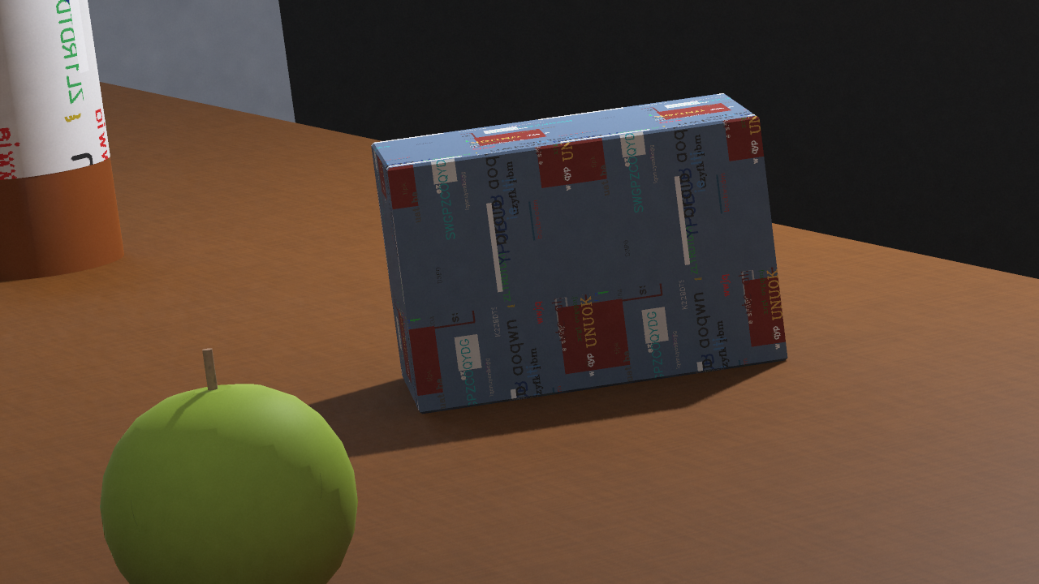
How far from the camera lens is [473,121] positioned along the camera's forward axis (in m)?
2.40

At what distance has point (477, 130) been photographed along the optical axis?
4.320 ft

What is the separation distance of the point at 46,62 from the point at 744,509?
23.52 inches

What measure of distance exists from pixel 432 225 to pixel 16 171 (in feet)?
1.31

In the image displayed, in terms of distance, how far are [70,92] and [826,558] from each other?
0.66m

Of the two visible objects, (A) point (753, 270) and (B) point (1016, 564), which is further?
(A) point (753, 270)

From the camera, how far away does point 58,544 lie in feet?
3.79

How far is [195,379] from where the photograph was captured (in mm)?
1377

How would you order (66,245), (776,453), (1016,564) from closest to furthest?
(1016,564) < (776,453) < (66,245)

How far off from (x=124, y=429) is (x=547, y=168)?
0.528 ft

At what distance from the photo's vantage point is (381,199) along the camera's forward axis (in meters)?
1.31

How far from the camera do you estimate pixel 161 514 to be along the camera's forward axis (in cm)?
101.4

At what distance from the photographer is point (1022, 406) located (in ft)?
3.85

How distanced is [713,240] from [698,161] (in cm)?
2.5

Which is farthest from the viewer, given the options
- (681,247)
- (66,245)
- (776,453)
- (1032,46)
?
(1032,46)

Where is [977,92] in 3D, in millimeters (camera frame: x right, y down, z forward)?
(203, -88, 1848)

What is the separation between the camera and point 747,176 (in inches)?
50.02

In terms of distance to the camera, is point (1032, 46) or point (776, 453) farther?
point (1032, 46)

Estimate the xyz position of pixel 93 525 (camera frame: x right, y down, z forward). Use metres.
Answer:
(-0.120, 0.066, 1.176)

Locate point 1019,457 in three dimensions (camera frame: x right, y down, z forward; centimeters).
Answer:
(13.4, 4.4, 111.3)

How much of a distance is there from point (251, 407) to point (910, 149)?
93.0 cm

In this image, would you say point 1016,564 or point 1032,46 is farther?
point 1032,46

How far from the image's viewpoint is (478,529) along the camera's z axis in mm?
1110
